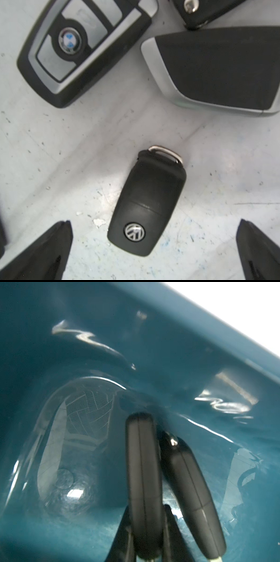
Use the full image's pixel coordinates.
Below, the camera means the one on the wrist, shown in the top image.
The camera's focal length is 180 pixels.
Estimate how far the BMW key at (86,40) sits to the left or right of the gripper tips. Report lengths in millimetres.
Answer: 34 to the left
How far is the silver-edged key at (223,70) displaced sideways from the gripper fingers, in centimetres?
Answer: 3.3 to the right
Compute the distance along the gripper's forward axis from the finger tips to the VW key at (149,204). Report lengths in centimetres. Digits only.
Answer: 1.2
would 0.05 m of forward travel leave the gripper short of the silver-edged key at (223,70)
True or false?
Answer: False
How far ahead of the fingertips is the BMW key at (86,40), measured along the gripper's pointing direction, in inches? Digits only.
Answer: 1.3
